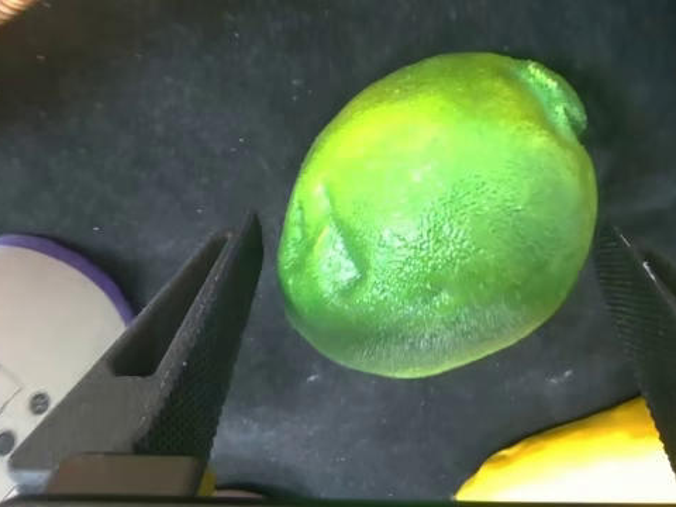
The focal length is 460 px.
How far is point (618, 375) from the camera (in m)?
0.162
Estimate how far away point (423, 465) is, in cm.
19.9
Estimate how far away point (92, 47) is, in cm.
12.0
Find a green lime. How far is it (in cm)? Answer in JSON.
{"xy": [438, 211], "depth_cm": 7.6}
